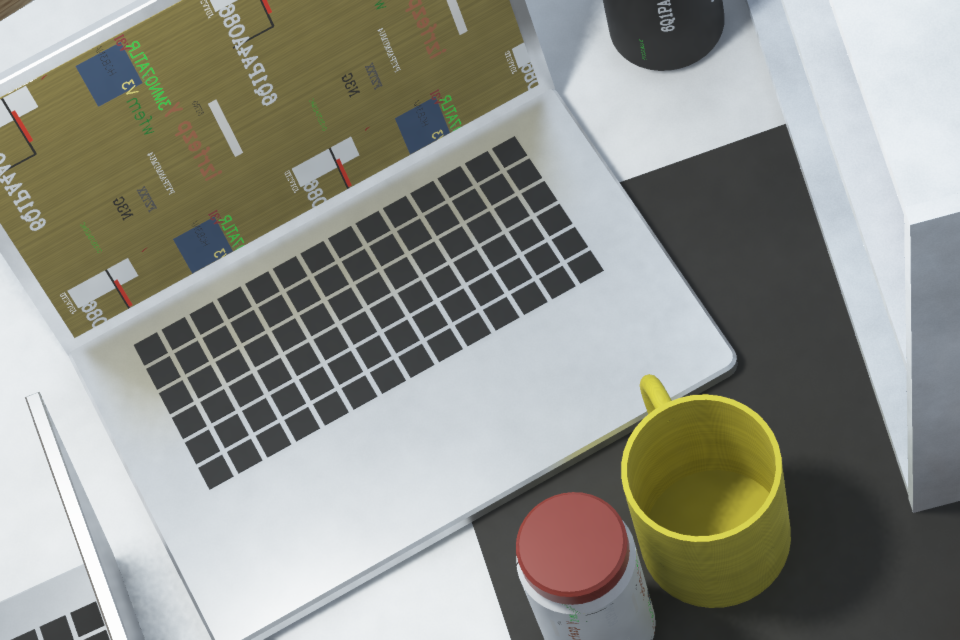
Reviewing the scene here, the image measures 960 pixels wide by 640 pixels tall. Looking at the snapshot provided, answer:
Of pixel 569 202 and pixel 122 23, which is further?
pixel 569 202

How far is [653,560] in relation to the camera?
4.181 feet

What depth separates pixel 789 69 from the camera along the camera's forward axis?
4.720ft

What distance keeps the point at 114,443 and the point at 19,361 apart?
3.80 inches

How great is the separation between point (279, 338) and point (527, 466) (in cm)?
17.5

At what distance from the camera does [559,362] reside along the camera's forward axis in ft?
4.493

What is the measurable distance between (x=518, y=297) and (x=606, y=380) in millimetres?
77

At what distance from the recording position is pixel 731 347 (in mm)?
1357

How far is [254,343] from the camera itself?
1.407m

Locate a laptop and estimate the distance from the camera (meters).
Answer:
(332,278), 1.419 meters

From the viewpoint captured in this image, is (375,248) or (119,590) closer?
(119,590)

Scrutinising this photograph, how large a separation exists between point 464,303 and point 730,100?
0.211 metres

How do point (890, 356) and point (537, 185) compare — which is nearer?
point (890, 356)

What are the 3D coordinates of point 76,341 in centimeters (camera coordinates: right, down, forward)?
(-24.2, 1.3, 142.4)

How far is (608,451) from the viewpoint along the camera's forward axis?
4.434ft

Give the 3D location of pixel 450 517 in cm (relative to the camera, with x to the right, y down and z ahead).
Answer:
(-1.7, 11.1, 133.6)

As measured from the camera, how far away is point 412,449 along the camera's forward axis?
1359 mm

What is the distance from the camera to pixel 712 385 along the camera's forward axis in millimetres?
1357
